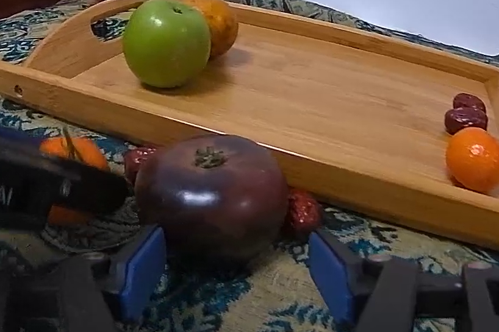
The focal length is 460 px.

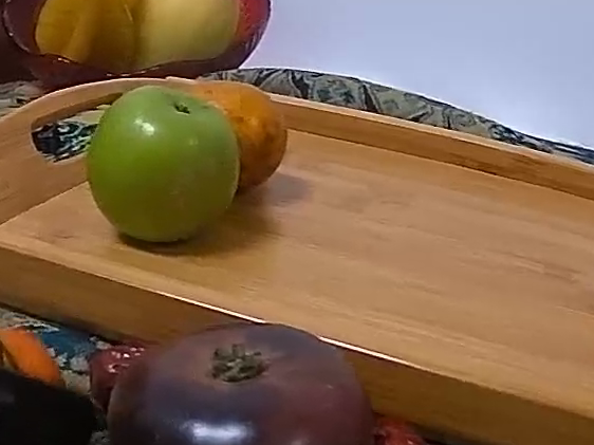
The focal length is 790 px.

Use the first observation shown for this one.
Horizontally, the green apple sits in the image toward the left.
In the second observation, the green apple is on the left.
